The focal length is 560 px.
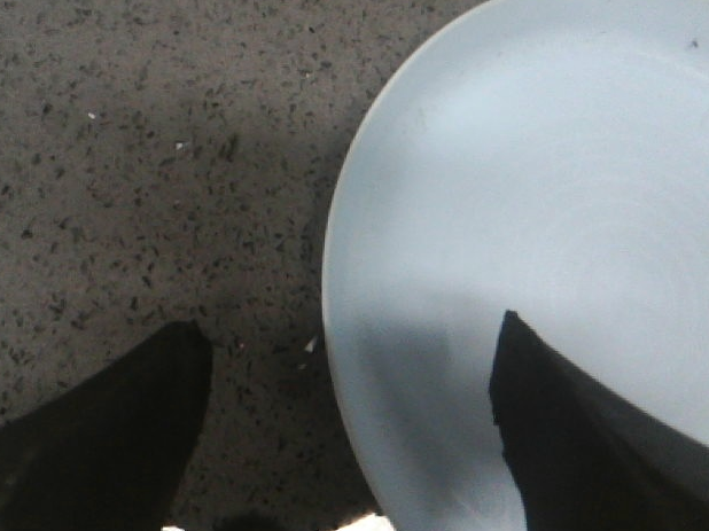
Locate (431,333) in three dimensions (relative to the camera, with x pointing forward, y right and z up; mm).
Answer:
(163, 22, -19)

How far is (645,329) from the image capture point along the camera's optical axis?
0.565 feet

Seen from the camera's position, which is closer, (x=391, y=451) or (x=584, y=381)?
(x=584, y=381)

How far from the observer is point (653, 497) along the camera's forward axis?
67 mm

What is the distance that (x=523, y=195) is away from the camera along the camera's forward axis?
17.3 centimetres

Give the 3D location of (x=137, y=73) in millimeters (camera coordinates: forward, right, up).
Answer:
(161, -63, 55)

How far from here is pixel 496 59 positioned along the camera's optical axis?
0.166m

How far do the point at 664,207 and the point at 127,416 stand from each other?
16.9cm

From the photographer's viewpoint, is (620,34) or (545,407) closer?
(545,407)

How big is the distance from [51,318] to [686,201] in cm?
19.2

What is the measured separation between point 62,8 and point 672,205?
19.6 cm

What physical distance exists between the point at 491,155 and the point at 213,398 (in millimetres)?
107

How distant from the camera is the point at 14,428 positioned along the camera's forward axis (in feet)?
0.245

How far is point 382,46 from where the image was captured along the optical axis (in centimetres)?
17.5

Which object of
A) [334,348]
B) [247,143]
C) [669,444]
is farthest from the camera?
[247,143]

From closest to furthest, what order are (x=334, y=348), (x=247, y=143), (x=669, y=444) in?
(x=669, y=444) < (x=334, y=348) < (x=247, y=143)

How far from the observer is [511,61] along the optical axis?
169 mm

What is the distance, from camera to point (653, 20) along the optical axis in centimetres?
17.4

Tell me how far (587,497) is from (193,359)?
2.73 inches

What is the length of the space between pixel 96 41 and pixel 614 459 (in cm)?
16.4

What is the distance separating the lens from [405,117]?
0.154 metres

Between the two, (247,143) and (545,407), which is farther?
(247,143)

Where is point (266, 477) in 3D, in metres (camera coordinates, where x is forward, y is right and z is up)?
(0.149, -0.023, -0.055)
